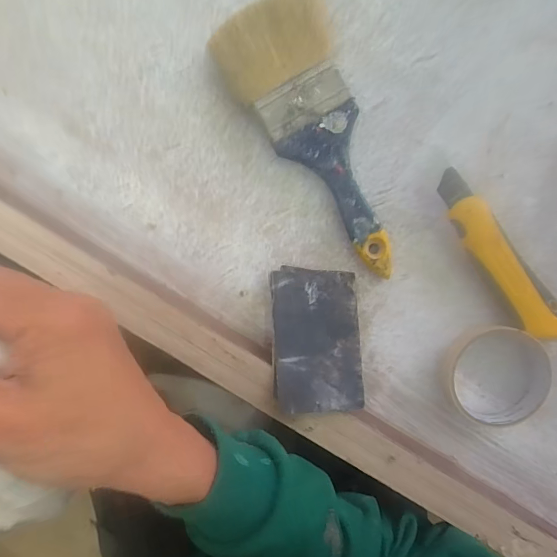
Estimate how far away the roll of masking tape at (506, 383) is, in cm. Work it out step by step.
Edge pixels: (449, 376), (552, 376)
True size ≈ 8.8 cm
Apparent size = 552 - 449 = 103 px
Focal length ≈ 410 px
Distance from the camera = focal length · true size / apparent size = 410 · 8.8 / 103 = 35.0 cm
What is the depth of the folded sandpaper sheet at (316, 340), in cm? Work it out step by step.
Edge pixels: (311, 269), (317, 414)
True size ≈ 11.6 cm
Apparent size = √((317 - 311)² + (414 - 269)²) = 145 px
Distance from the camera = focal length · true size / apparent size = 410 · 11.6 / 145 = 32.8 cm
